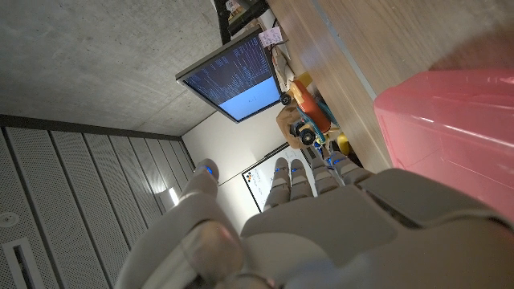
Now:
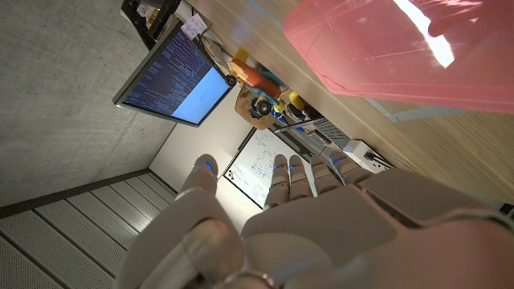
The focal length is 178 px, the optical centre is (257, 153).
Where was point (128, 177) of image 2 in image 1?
[162, 138]
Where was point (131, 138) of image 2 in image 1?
[177, 106]
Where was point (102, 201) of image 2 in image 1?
[134, 148]
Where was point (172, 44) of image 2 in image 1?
[244, 46]
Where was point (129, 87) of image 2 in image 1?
[194, 69]
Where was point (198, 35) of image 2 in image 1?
[271, 45]
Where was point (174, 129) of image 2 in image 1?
[216, 113]
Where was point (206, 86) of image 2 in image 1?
[259, 91]
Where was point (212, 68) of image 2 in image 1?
[271, 77]
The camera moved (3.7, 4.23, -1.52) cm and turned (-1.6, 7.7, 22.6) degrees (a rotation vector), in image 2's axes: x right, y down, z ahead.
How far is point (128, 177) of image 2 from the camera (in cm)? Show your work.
In image 1: (162, 138)
Lens distortion: small
Without the rotation = (162, 138) rotated by (1.6, -7.7, -22.6) degrees = (130, 178)
Parallax in x = 130 - 128 = 2 px, too small to triangulate
Estimated depth ≈ 208.6 cm
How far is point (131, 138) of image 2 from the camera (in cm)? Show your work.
In image 1: (177, 106)
Lens distortion: small
Without the rotation = (177, 106) rotated by (1.6, -7.7, -22.6) degrees = (132, 139)
Parallax in x = 132 - 131 = 1 px, too small to triangulate
Estimated depth ≈ 180.6 cm
